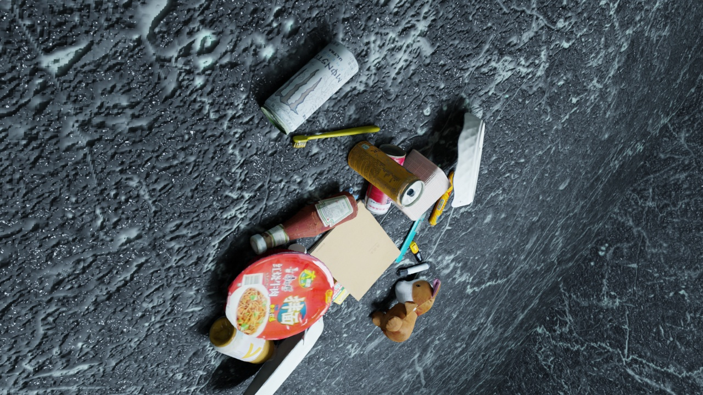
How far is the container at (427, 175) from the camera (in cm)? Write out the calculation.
Edges: (435, 164), (396, 206)
Physical span across the view ≈ 12.0 cm
Span in the image = sqrt((435 - 396)^2 + (206 - 164)^2) = 57 px
Focal length ≈ 500 px
Depth = focal length * physical span / span in the image = 500 * 12.0 / 57 = 105.3 cm
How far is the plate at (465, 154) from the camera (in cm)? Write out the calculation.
Edges: (472, 114), (460, 206)
Physical span across the view ≈ 20.1 cm
Span in the image = sqrt((472 - 460)^2 + (206 - 114)^2) = 93 px
Depth = focal length * physical span / span in the image = 500 * 20.1 / 93 = 108.1 cm
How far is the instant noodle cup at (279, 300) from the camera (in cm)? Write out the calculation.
Edges: (227, 296), (332, 296)
Physical span across the view ≈ 19.0 cm
Span in the image = 332 - 227 = 105 px
Depth = focal length * physical span / span in the image = 500 * 19.0 / 105 = 90.5 cm
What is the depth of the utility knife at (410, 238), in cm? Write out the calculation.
Edges: (421, 215), (396, 263)
Physical span across the view ≈ 13.5 cm
Span in the image = sqrt((421 - 396)^2 + (263 - 215)^2) = 54 px
Depth = focal length * physical span / span in the image = 500 * 13.5 / 54 = 125.0 cm
